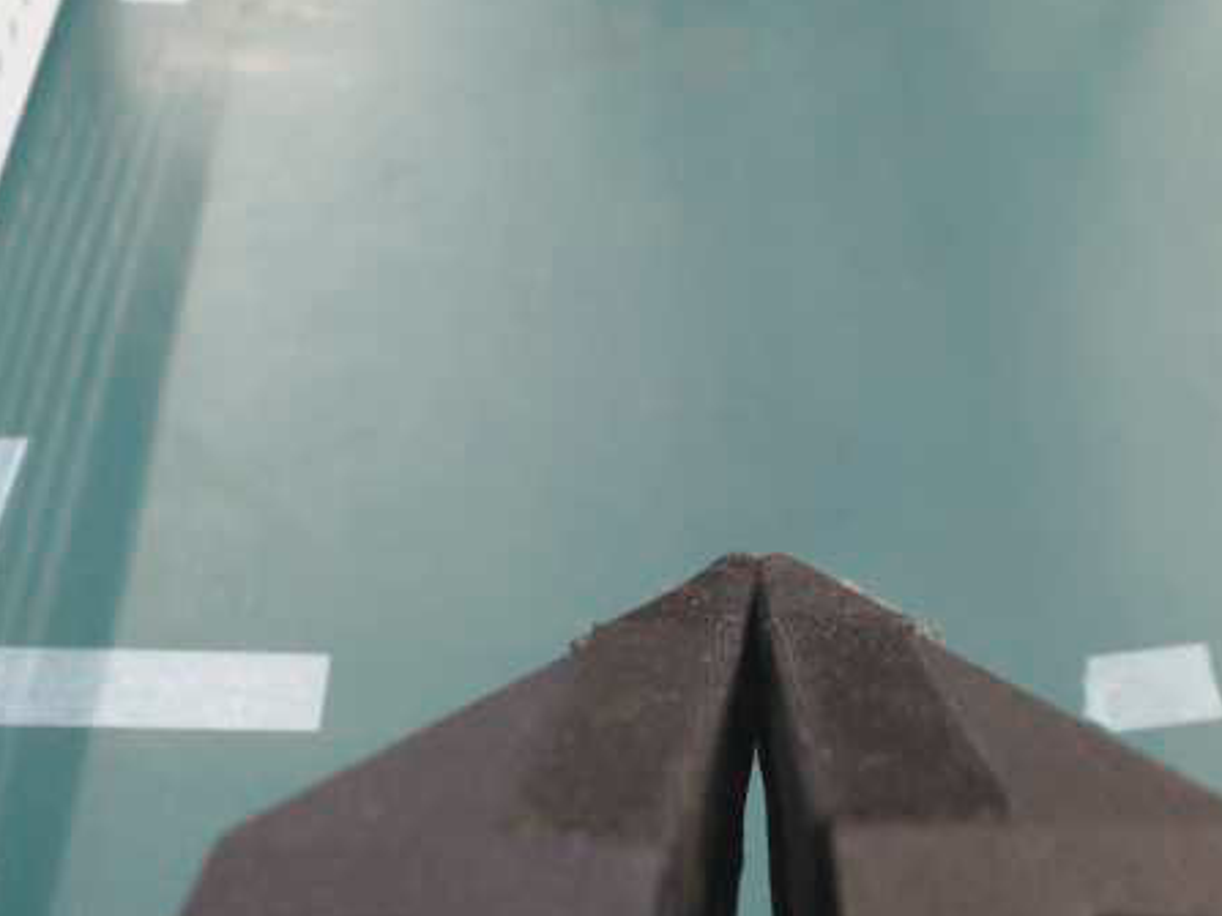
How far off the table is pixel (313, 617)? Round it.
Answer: Approximately 0 cm.
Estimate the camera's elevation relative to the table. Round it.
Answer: Approximately 26 cm.
